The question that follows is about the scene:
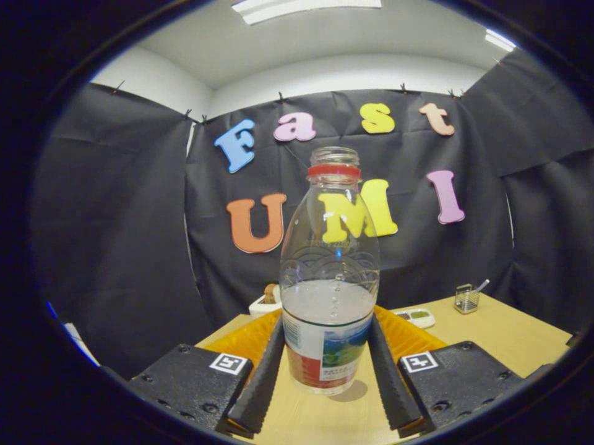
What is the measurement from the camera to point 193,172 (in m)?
1.071

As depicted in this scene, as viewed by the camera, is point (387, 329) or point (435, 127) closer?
point (387, 329)

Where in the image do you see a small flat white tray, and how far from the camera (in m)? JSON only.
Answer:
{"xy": [417, 317], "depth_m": 0.556}

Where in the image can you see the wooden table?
(516, 337)

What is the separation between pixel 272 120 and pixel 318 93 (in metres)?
0.377

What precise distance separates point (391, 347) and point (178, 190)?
1.213 metres

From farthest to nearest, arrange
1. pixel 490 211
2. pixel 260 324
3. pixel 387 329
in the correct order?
pixel 490 211
pixel 260 324
pixel 387 329

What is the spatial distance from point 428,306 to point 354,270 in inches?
31.50

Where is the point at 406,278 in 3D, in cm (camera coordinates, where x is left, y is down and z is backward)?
(-48.7, 28.8, -78.2)

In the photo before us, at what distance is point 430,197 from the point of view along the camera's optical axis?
2.664 feet

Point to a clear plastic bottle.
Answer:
(329, 272)

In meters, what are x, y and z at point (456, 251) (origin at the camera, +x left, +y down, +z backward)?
(-0.759, 0.157, -0.747)

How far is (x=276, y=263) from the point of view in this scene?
0.908 meters

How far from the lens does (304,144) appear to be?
3.307 ft

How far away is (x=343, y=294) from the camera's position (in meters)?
0.093

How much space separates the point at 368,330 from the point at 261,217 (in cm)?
89.4

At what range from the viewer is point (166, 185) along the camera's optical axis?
36.99 inches

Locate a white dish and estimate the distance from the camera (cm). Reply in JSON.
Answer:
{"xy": [262, 308], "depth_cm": 60.2}

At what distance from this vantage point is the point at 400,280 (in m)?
0.786

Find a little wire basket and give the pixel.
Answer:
(466, 299)

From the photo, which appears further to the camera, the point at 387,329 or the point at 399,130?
the point at 399,130

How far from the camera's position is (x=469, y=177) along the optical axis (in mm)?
780
